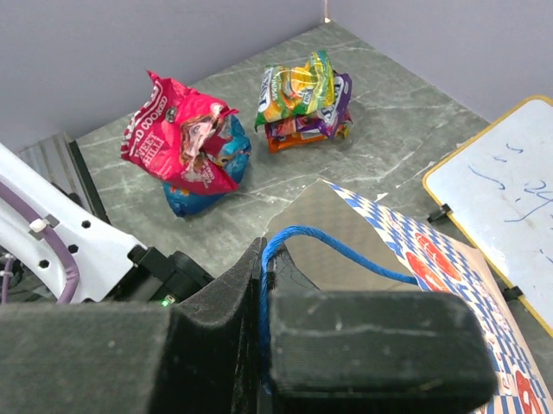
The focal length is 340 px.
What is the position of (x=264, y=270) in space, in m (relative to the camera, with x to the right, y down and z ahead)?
(-0.006, 0.021, 0.110)

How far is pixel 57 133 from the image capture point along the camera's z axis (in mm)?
732

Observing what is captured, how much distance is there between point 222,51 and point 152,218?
0.461 meters

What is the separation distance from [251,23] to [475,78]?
0.515m

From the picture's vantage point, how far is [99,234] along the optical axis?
23.5 centimetres

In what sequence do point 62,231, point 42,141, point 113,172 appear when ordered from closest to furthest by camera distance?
point 62,231
point 113,172
point 42,141

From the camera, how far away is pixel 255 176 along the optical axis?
0.633m

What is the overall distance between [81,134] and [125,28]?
10.29 inches

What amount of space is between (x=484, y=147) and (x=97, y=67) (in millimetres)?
736

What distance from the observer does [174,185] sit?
20.90 inches

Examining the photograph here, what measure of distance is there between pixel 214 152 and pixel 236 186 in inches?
2.46

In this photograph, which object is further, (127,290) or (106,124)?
(106,124)

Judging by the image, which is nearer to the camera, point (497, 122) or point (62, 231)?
point (62, 231)

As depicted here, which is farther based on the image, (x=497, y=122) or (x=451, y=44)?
(x=451, y=44)

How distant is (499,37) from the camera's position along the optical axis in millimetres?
569

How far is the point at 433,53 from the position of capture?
2.280 ft

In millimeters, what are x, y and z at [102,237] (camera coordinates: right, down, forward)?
(-126, 23, 235)

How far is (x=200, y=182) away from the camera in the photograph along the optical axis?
1.680 ft

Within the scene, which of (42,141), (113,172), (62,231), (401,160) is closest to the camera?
(62,231)

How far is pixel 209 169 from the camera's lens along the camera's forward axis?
505 millimetres

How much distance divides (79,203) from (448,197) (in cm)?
64.7

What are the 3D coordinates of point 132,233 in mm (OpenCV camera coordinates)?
(-261, 50, 588)

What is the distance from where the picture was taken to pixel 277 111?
0.586m
